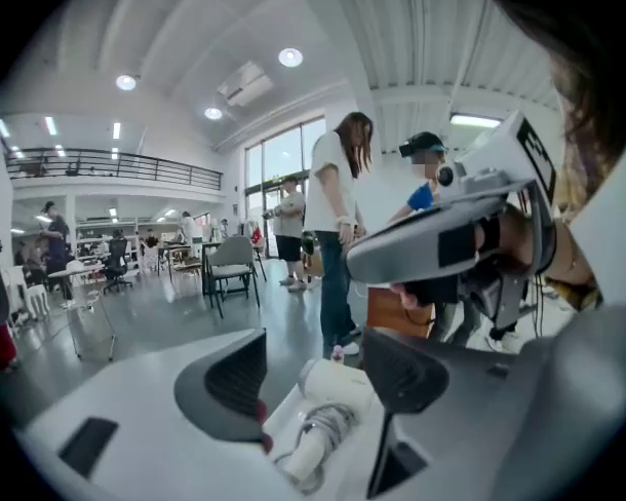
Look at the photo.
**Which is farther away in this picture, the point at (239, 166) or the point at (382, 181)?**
The point at (239, 166)

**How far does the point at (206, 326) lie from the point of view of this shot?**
1.18 m

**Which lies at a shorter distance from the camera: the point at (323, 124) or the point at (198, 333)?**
The point at (198, 333)

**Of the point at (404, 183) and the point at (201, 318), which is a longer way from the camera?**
The point at (404, 183)

